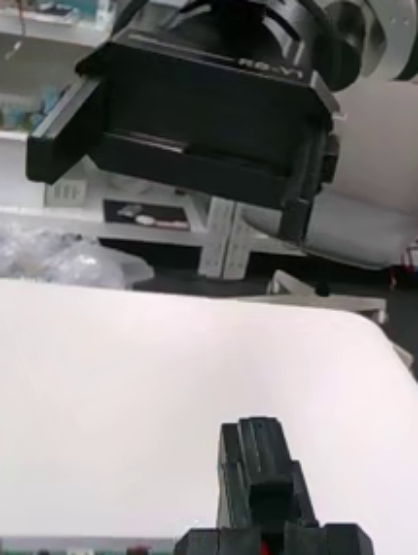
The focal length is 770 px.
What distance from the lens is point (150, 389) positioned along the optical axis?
815 mm

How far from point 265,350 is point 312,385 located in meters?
0.09

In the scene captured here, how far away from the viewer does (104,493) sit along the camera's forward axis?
65.7 centimetres

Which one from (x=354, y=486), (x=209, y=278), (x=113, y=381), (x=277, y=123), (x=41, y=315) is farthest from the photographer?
(x=209, y=278)

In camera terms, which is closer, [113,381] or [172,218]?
[113,381]

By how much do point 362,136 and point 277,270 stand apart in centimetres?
80.4

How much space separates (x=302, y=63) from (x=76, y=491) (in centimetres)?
44.9

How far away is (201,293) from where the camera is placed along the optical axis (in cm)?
290.5

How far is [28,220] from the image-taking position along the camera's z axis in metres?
2.85

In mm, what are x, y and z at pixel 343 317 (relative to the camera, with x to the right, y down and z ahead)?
(189, 55, 1068)

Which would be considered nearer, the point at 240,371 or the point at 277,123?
the point at 277,123

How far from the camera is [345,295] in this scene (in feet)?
9.84

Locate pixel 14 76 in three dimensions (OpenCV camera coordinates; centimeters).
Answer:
(-70.1, -73.4, 279.5)

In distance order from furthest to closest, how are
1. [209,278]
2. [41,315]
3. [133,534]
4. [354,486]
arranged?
1. [209,278]
2. [41,315]
3. [354,486]
4. [133,534]

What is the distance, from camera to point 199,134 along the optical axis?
0.34 meters

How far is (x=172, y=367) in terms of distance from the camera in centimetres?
86.4

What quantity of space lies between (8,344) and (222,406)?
0.788ft

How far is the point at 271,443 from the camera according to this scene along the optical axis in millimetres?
135

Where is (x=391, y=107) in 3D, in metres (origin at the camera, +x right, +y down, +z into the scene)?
(0.619, -0.579, 2.509)

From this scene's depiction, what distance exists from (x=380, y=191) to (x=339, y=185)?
0.486 feet

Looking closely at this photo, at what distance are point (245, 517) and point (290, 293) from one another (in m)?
2.80

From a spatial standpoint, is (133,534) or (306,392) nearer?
(133,534)

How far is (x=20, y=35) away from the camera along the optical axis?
2.74 metres
